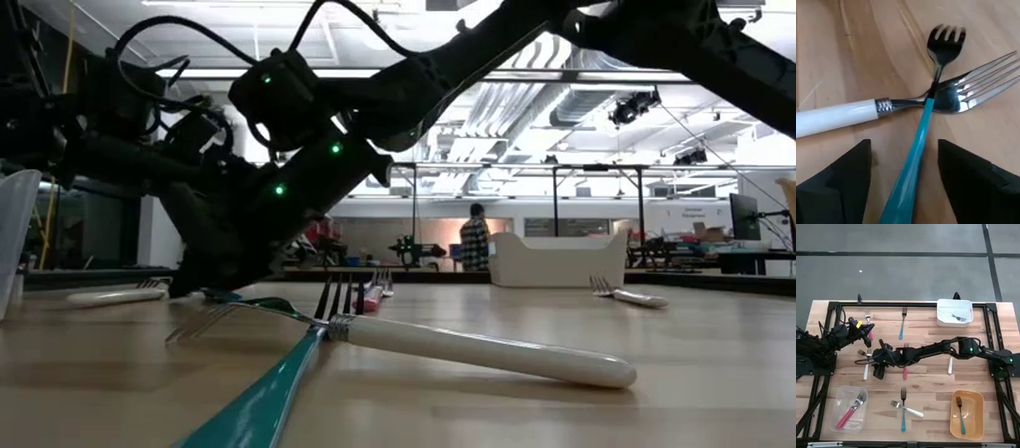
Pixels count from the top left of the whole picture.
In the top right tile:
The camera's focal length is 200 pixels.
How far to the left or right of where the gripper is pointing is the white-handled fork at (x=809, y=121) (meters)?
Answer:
0.047 meters to the left
